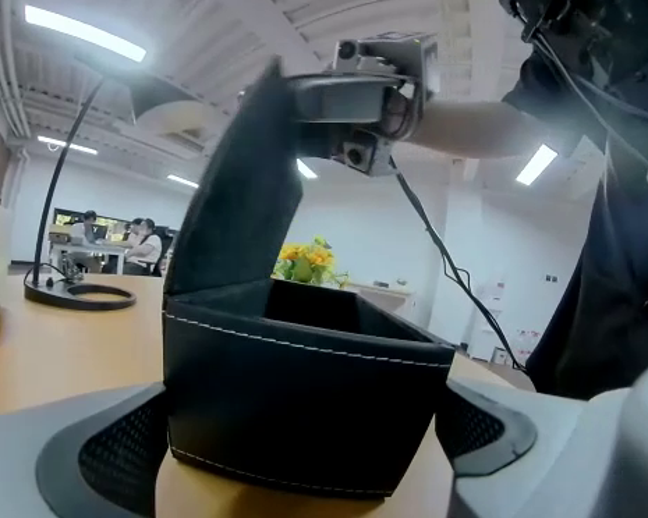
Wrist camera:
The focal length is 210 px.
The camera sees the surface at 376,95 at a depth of 4.6 in.
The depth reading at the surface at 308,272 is 16.8 in.
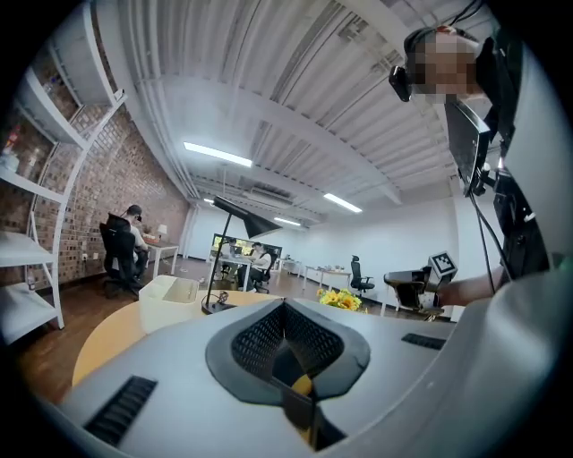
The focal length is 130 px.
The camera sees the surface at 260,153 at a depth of 103.2 in.
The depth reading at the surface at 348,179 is 114.8 in.
